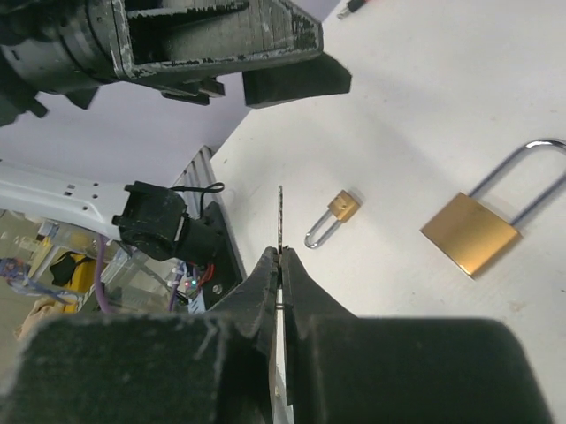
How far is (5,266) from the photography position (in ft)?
6.201

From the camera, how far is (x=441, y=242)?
0.265 metres

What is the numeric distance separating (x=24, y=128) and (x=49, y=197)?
0.332m

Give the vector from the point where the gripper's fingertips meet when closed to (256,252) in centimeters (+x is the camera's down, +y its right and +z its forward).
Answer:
(3.2, -3.6, 30.5)

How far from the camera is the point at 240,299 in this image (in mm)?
89

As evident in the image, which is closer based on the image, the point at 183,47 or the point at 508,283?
the point at 183,47

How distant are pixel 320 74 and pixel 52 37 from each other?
0.539 ft

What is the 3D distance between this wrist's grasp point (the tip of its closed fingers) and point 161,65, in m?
0.093

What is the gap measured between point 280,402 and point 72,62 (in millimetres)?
226

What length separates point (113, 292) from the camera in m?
0.800

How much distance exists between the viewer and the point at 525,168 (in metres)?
0.259

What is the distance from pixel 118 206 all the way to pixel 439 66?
0.402 meters

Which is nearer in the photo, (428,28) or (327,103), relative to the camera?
(428,28)

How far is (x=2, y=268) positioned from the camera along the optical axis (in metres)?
1.877

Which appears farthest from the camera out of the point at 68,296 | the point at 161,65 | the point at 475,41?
the point at 68,296

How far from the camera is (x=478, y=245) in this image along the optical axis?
246 mm

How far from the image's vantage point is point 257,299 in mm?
89

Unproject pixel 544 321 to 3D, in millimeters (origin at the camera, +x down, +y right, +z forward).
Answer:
(67, 162, 212)

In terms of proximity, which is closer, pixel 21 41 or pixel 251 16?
pixel 251 16

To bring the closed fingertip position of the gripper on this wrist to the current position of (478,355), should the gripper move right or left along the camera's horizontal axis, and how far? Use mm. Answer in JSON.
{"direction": "right", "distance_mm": 20}

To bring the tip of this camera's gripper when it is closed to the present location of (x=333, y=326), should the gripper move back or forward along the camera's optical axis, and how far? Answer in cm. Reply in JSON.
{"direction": "back", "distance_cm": 11.6}

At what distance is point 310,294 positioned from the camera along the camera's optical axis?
92 millimetres

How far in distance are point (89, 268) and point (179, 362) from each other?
289.1 centimetres

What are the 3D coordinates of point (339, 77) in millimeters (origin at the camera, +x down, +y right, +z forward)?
(-90, 36, 225)

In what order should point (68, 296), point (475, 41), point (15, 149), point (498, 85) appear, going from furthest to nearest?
point (68, 296)
point (15, 149)
point (475, 41)
point (498, 85)

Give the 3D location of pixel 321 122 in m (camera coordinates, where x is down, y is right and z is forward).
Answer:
(-0.128, 0.051, 0.476)

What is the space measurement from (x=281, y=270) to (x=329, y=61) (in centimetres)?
16.4
